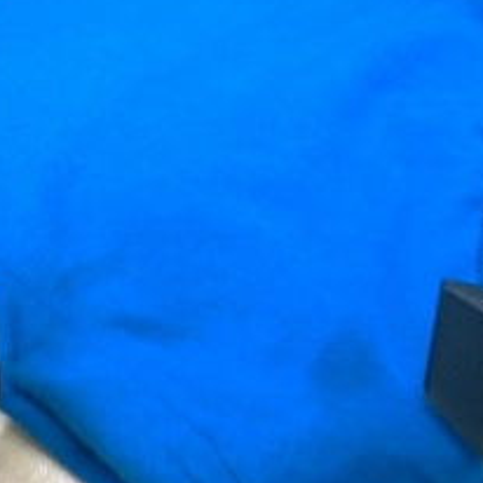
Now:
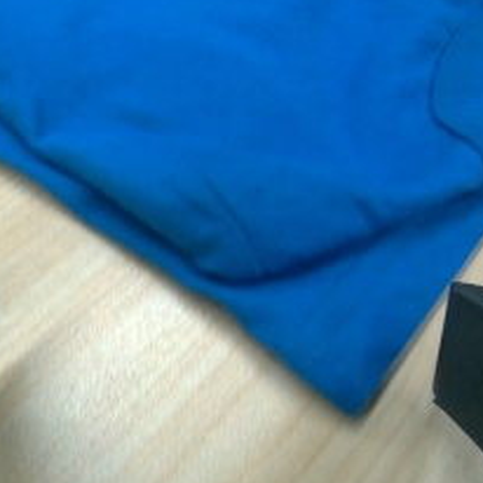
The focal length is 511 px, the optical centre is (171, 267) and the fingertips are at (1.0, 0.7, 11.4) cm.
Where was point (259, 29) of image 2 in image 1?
[273, 183]
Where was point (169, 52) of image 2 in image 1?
[171, 224]
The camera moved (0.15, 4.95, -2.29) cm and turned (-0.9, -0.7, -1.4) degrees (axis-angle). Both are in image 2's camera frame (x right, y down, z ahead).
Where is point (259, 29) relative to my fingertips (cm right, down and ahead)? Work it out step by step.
Same point in image 1: (273, 183)
Lens distortion: small
With the camera's turn undone = (273, 183) rotated by (0.9, 0.7, 1.4) degrees = (282, 177)
Shift in y = 177 - 29 = 148 px
Pixels from centre = 177 - 267 = -90 px
Depth = (focal length * move down - pixels from centre * move ahead) / shift = (511 * 4.95 - (-90) * (-2.29)) / 148 = (2529.45 - 206.1) / 148 = 2323.35 / 148 = 15.7 cm
Right of the camera = (x - centre x) * depth / focal length = (259 - 171) * 15.7 / 511 = 2.7 cm
Down from the camera = (y - centre y) * depth / focal length = (29 - 267) * 15.7 / 511 = -7.3 cm
Offset = (right, down, depth) - fingertips = (2.7, -7.3, 15.7) - (1.0, 0.7, 11.4) = (1.7, -8.0, 4.3) cm
Would closing now pinch that exact spot? no
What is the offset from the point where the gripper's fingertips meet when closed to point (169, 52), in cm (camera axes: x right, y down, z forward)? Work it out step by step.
Same point in image 1: (171, 224)
Lens distortion: small
With the camera's turn undone = (171, 224) rotated by (0.9, 0.7, 1.4) degrees = (178, 216)
Shift in y = 216 - 52 = 164 px
Pixels from centre = 216 - 267 = -51 px
Depth = (focal length * move down - pixels from centre * move ahead) / shift = (511 * 4.95 - (-51) * (-2.29)) / 164 = (2529.45 - 116.79) / 164 = 2412.66 / 164 = 14.7 cm
Right of the camera = (x - centre x) * depth / focal length = (169 - 171) * 14.7 / 511 = -0.1 cm
Down from the camera = (y - centre y) * depth / focal length = (52 - 267) * 14.7 / 511 = -6.2 cm
Offset = (right, down, depth) - fingertips = (-0.1, -6.2, 14.7) - (1.0, 0.7, 11.4) = (-1.1, -6.9, 3.3) cm
Would closing now pinch that exact spot? no
